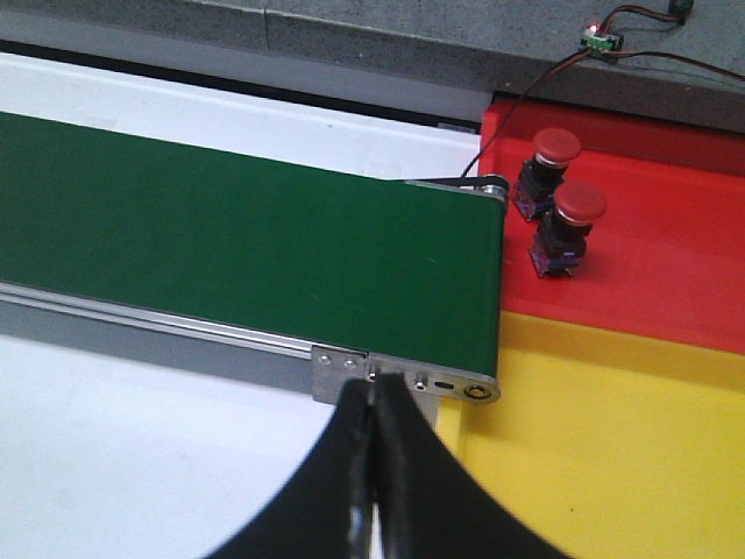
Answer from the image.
Please give the horizontal and the vertical move that line up the jaws with the red button at (557, 144).
Answer:
right by 14.4 cm and up by 0.1 cm
Operator question: is the red tray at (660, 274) to the gripper's left in this view? Yes or no?
Answer:
no
Advance the TCP 60 cm along its approach direction: would it remain short of the red tray? Yes or no?
Answer:
no
how much further forward from fingertips to the red button at (557, 144)
Answer:
36.6 cm
